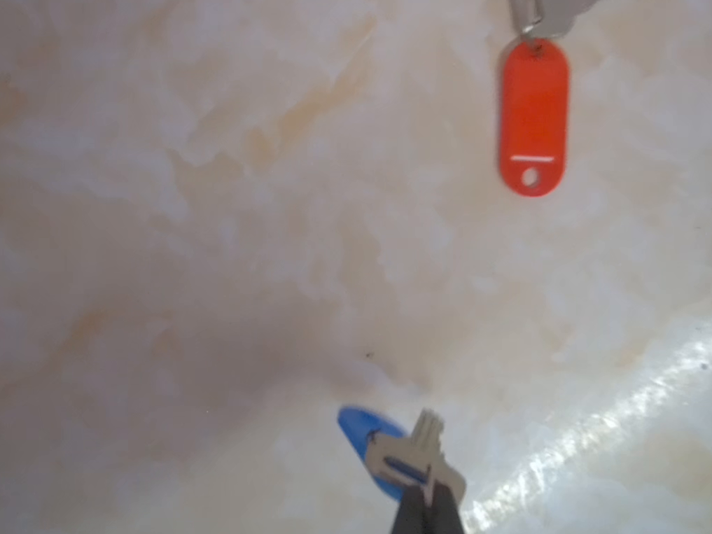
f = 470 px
- Is the red-tagged key narrow enough to fit in the gripper, which opens to 0.94 cm?
- nope
- Which horizontal direction should the red-tagged key be moved so that it is in the centre of the image, not off to one side?
- left
